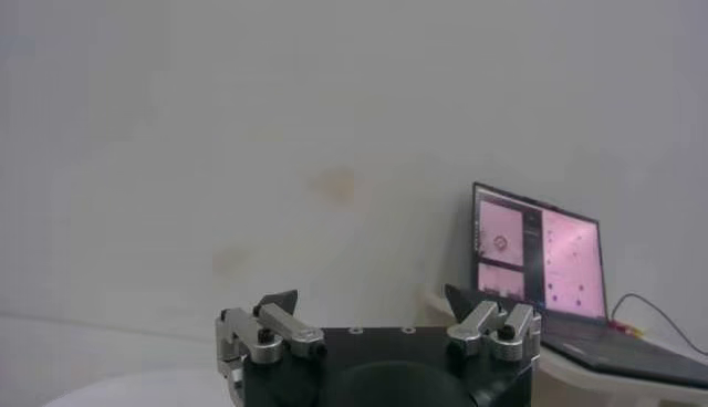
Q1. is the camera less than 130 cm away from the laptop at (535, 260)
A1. Yes

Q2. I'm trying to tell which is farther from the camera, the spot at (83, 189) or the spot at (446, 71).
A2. The spot at (446, 71)

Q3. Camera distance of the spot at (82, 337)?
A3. 55.1 cm

